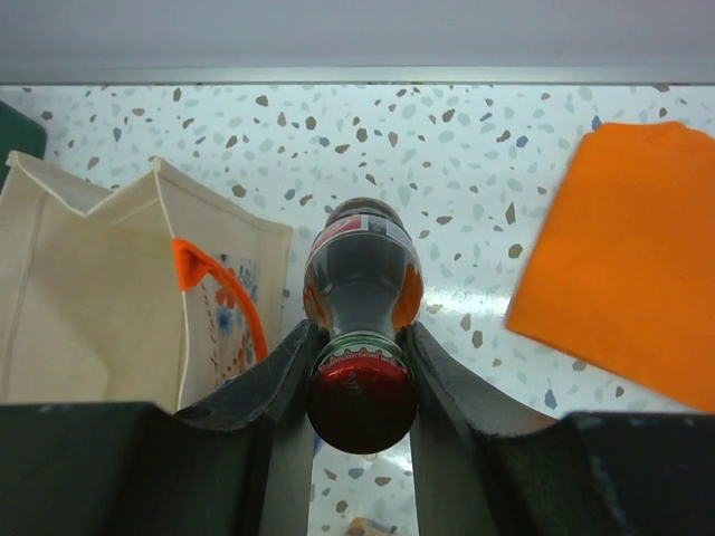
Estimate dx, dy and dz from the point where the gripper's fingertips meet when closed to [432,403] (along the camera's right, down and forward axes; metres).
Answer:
(0.013, 0.005, -0.071)

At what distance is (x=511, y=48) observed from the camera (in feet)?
1.75

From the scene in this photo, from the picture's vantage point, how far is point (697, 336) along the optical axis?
1.467 feet

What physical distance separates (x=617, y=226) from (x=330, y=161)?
0.35m

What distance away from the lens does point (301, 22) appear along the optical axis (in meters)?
0.53

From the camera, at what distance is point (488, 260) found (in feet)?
1.71

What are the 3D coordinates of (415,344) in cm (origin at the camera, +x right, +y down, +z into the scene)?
(1.3, 1.9, 12.2)

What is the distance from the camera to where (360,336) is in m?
0.12

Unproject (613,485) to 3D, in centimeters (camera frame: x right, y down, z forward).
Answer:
(1.8, 1.5, 3.1)

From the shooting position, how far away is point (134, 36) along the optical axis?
581 mm

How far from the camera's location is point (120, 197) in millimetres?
324

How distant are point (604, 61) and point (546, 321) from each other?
0.33m

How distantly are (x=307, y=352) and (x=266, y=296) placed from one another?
0.44 m

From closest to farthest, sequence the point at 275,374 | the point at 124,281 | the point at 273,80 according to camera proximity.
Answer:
the point at 275,374 < the point at 124,281 < the point at 273,80

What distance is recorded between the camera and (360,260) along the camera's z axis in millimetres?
176

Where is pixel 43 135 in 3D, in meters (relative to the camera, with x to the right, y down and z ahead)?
(-0.468, -0.202, 0.628)

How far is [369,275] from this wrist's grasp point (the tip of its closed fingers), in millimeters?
27

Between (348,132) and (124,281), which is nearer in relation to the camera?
(124,281)

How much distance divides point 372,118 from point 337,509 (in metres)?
0.55

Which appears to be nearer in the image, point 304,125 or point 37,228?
point 37,228

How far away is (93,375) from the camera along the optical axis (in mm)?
409

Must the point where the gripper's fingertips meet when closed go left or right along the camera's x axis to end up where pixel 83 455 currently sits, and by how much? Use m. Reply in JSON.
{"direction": "left", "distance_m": 0.019}

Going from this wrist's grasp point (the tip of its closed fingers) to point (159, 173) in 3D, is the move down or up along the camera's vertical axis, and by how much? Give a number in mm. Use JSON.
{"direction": "up", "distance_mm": 91}

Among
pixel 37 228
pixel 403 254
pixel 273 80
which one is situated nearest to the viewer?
pixel 403 254

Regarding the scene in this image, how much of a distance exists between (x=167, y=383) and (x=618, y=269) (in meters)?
0.53

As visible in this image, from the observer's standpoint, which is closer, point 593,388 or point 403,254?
point 403,254

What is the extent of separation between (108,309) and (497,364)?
0.42 m
